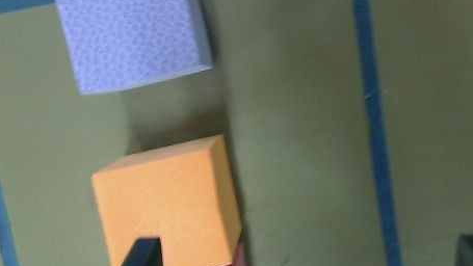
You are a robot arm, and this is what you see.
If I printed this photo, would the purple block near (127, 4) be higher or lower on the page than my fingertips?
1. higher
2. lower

1

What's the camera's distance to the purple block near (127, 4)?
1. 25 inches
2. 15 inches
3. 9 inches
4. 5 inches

3

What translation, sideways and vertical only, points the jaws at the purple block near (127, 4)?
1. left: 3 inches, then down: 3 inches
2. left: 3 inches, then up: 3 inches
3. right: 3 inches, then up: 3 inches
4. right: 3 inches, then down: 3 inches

2

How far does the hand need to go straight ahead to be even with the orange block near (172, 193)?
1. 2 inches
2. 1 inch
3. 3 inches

3

